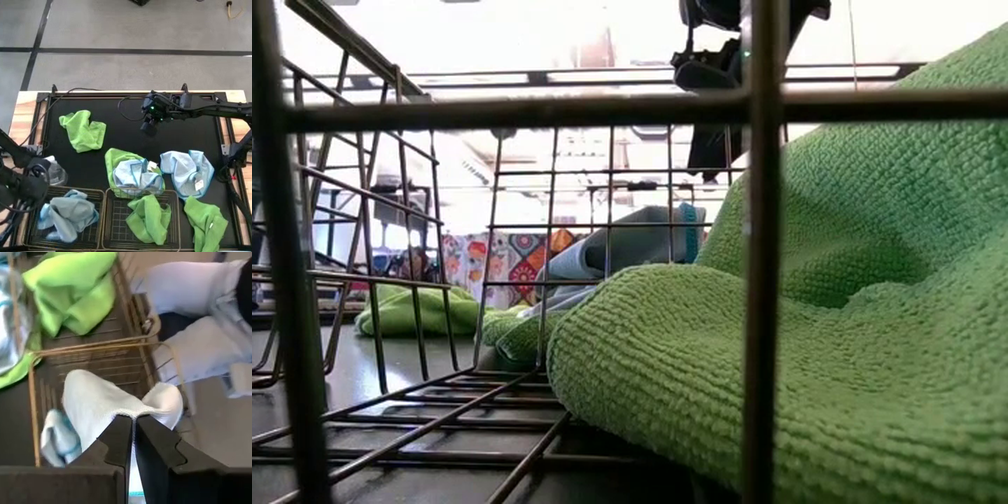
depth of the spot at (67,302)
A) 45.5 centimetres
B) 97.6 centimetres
A)
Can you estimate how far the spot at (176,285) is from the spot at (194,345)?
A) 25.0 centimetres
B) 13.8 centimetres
A)
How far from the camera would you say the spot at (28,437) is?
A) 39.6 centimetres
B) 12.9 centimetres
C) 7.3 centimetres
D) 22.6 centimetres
A)
